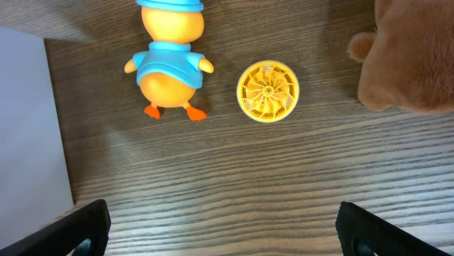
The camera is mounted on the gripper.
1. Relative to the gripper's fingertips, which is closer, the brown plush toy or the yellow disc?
yellow disc
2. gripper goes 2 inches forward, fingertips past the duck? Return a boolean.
false
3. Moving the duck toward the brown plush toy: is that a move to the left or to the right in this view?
right
